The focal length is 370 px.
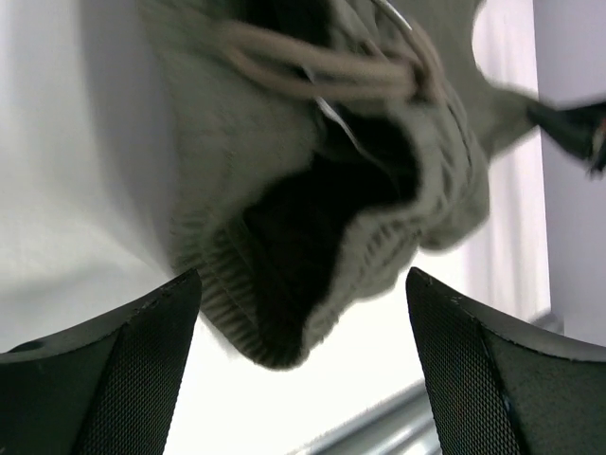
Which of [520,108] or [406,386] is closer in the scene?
[406,386]

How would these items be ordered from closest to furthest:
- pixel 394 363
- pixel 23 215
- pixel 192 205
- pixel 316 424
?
1. pixel 23 215
2. pixel 192 205
3. pixel 316 424
4. pixel 394 363

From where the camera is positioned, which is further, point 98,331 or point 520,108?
point 520,108

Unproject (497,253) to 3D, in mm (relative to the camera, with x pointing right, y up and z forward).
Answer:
(256, -31, 485)

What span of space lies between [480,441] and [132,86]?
18.8 centimetres

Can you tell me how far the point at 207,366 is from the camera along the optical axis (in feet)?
0.63

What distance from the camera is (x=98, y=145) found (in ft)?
0.52

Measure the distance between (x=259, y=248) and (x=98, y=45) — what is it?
0.389 feet

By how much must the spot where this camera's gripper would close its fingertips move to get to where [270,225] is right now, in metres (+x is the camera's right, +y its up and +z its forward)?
(-0.016, 0.020, 0.048)

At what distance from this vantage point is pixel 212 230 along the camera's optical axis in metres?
0.18

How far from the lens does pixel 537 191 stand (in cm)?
62.6

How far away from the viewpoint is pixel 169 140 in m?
0.18

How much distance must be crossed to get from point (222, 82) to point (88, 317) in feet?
0.37

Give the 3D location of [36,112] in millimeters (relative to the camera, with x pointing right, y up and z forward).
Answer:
(-105, 46, 144)

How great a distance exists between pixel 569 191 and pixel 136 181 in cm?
81.4

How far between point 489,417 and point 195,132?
14.3cm

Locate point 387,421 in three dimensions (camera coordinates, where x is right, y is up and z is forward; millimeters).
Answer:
(69, -158, 302)

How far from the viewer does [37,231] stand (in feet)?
0.47

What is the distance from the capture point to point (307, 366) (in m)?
0.24

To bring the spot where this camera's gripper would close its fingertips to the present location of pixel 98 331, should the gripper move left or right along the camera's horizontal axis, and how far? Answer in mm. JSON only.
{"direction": "left", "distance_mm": 46}

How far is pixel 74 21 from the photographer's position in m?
0.15

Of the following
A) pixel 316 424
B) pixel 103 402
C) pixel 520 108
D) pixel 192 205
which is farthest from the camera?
pixel 520 108

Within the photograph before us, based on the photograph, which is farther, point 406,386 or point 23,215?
point 406,386

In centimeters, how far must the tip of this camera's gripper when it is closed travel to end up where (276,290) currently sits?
5.3

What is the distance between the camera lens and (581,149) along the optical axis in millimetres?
391

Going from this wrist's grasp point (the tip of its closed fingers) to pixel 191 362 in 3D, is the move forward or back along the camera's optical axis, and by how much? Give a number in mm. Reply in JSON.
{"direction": "forward", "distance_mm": 37}
